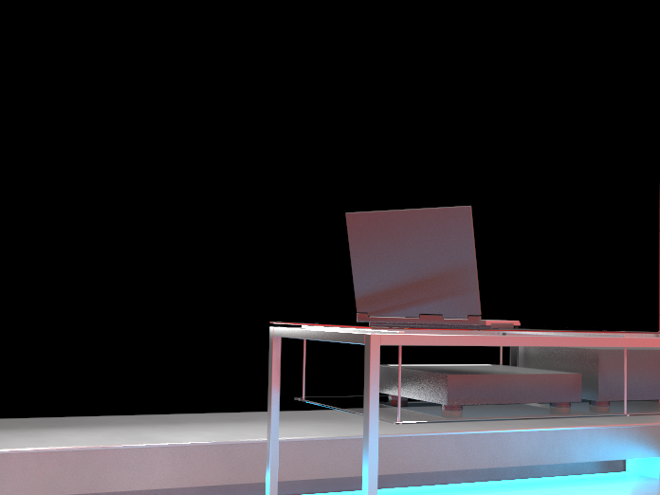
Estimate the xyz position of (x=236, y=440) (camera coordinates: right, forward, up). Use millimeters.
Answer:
(-335, 2980, -692)

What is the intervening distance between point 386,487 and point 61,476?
1.39 m

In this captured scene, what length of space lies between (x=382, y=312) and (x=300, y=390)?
1.91 metres

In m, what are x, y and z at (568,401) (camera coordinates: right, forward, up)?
(0.63, 2.29, -0.41)

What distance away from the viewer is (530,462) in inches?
141

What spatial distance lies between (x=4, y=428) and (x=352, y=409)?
1655 mm

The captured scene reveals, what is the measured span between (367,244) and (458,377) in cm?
41

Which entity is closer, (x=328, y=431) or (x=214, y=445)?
(x=214, y=445)

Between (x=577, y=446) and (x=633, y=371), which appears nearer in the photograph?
(x=633, y=371)

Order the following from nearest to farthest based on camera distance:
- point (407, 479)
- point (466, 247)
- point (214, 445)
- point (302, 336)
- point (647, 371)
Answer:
point (466, 247)
point (302, 336)
point (647, 371)
point (214, 445)
point (407, 479)

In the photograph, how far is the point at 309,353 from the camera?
4010 millimetres

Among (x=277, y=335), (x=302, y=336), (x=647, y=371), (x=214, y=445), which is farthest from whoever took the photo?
(x=214, y=445)

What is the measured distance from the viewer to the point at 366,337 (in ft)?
6.08

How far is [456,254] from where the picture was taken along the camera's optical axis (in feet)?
6.64

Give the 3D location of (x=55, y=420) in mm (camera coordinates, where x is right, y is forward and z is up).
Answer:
(-1121, 3349, -707)

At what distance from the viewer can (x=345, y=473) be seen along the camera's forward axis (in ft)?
10.4

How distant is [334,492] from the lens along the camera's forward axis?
3349 mm

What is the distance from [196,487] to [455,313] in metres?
1.51

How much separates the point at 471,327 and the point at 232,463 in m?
1.24

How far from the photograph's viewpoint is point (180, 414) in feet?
12.0

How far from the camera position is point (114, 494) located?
2.95m

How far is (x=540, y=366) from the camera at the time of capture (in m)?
2.54

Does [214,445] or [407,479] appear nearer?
[214,445]
